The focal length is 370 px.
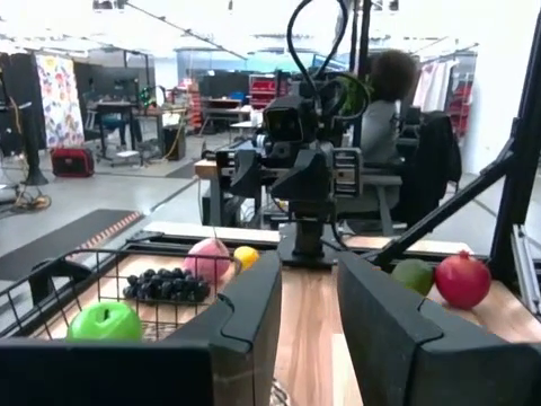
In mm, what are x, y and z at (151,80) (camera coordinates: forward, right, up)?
(5169, -1665, 1718)

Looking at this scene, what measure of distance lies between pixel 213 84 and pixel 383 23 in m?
2.384

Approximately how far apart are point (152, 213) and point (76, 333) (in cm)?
304.7

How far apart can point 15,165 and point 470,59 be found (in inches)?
211.83

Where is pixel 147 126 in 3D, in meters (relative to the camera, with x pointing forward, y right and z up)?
(5.355, -1.788, 1.106)

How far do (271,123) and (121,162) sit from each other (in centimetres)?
514.4

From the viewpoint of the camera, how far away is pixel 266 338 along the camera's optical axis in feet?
0.248

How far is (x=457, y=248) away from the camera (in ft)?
2.535

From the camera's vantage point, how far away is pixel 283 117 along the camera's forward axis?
1.456 ft

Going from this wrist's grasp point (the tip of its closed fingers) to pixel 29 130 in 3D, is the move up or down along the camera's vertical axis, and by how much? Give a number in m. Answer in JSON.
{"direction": "up", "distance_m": 0.773}

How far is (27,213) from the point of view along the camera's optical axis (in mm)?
3336

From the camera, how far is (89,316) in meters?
0.421

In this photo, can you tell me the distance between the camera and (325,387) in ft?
1.397

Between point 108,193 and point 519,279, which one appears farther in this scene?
point 108,193

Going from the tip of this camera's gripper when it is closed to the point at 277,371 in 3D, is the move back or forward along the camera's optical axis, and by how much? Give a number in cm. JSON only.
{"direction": "forward", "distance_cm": 33.9}

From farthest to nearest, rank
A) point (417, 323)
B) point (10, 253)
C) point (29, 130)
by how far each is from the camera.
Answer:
point (29, 130), point (10, 253), point (417, 323)

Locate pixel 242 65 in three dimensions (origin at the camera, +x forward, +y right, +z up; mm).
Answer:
(5191, -386, 1943)

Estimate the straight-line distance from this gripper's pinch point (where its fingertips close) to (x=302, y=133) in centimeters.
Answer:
35.2

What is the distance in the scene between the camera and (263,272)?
8.9cm

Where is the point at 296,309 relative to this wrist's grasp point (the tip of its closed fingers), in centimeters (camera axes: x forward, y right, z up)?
(47.0, 2.9, -15.0)

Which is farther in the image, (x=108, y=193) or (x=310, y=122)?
(x=108, y=193)

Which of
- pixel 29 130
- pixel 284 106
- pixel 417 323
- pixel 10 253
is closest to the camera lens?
pixel 417 323

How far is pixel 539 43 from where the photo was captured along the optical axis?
57.6 centimetres

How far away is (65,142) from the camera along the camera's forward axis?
16.087 ft

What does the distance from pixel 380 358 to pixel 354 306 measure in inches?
0.63

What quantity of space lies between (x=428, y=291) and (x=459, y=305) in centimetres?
5.0

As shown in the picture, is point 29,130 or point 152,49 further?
point 152,49
